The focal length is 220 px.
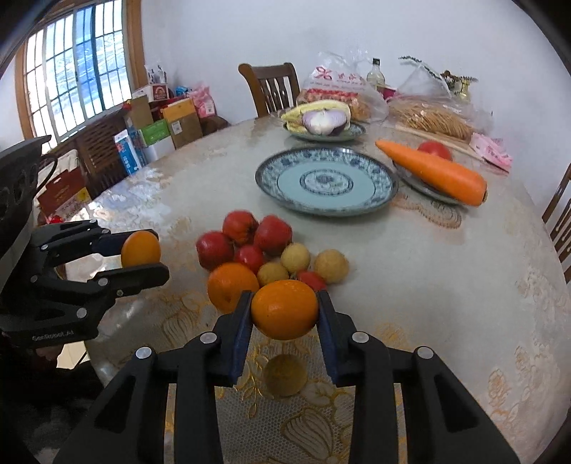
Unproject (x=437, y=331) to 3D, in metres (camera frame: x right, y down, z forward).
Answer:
(0.115, 0.069, 0.127)

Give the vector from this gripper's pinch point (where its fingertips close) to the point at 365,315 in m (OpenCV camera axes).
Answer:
(0.056, 0.018, 0.015)

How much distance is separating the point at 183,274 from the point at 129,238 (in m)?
0.062

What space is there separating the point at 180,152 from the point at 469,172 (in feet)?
1.704

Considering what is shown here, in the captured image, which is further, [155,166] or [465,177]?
[155,166]

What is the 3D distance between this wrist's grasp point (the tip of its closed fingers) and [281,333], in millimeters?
33

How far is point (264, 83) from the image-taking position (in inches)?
29.90

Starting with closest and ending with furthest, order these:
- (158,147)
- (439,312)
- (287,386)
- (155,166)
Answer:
1. (287,386)
2. (439,312)
3. (155,166)
4. (158,147)

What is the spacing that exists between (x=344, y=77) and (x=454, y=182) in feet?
1.770

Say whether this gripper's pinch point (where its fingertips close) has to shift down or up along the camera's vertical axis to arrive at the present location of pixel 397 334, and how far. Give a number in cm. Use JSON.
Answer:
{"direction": "down", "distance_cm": 3.0}

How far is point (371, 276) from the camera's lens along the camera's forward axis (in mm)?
169

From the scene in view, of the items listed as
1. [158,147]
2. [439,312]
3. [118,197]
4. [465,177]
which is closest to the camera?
[439,312]

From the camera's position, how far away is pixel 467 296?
14.2cm

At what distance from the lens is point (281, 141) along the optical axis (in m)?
0.401

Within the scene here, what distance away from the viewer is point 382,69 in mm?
800

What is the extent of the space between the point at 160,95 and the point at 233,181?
182.3 centimetres

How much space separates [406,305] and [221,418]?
0.152 m

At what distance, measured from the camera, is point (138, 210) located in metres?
0.259

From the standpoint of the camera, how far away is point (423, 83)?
45.6 centimetres

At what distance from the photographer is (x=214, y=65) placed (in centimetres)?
127.4

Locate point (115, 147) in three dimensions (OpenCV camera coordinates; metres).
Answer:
(-1.444, -0.783, 1.315)

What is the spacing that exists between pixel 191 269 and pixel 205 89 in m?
1.901

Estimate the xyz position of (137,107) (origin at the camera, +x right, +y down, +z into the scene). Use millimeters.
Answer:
(-1145, -1022, 1170)

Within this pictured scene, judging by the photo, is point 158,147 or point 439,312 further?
point 158,147

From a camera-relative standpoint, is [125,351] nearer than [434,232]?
Yes

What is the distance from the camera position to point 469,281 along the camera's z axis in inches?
6.01

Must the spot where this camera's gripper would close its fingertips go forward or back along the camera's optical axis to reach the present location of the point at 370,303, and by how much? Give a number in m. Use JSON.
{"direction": "forward", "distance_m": 0.022}
